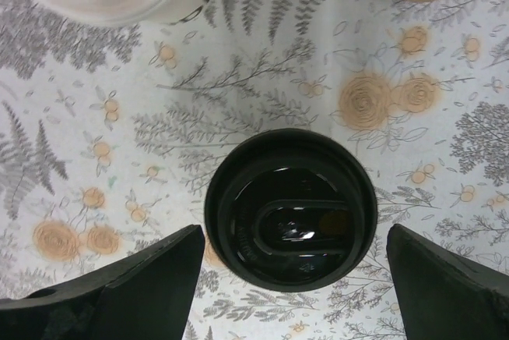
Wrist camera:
The forward distance from the fingertips along the gripper's pointing direction to the black lid at (291, 207) is 15 mm.
